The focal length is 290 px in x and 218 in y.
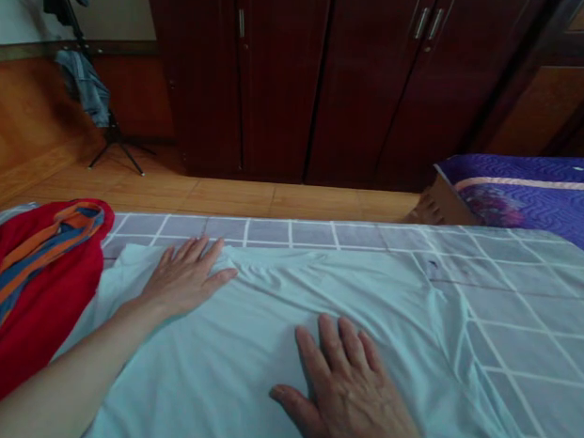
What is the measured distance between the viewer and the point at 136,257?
434mm

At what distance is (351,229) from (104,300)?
0.382m

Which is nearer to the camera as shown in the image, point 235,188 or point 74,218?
point 74,218

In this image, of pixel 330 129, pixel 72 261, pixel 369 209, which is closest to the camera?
pixel 72 261

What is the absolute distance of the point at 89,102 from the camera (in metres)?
1.308

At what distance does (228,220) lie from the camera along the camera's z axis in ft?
1.708

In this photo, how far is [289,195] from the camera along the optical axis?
171.8cm

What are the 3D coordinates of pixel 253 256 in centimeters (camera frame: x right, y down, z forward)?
(-5.9, 7.2, 45.5)

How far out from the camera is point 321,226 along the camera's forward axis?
52.1cm

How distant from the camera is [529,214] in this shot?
0.891 m

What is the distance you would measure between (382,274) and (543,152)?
141.0cm

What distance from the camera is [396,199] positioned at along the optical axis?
172.5cm

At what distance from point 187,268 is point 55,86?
1918 millimetres

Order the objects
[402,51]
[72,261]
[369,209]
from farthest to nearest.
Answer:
[369,209] → [402,51] → [72,261]

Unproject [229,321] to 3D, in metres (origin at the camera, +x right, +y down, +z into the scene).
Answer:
(-0.076, 0.157, 0.376)

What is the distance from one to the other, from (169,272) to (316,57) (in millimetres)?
1283

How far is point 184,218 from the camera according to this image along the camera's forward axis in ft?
1.698

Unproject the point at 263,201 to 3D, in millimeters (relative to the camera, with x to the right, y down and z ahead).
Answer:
(-161, -133, 1639)

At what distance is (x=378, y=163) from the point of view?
5.319 ft

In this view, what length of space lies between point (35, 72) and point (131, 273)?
1.851 metres

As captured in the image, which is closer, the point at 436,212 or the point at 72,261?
the point at 72,261

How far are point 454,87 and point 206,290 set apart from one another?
4.735 feet

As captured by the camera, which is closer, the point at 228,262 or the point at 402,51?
the point at 228,262
